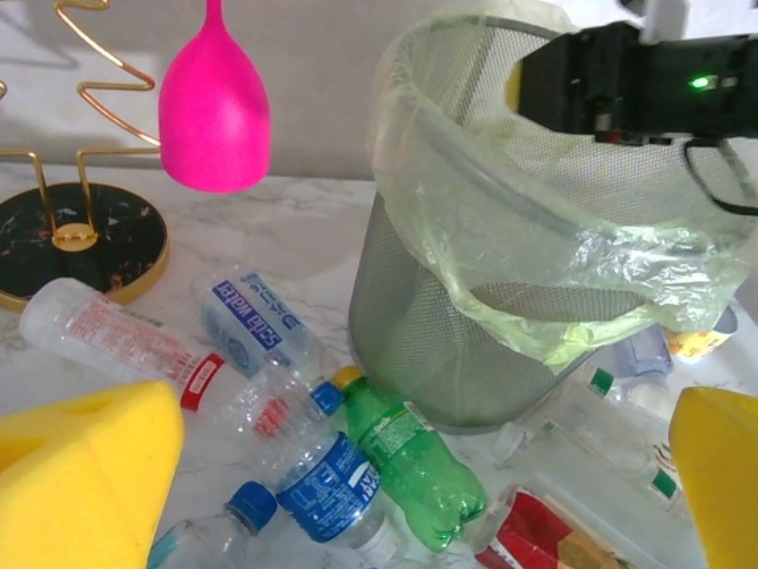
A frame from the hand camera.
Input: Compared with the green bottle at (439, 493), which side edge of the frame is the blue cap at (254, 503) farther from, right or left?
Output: right
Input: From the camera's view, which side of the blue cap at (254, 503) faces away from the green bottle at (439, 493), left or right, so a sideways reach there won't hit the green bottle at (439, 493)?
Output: left
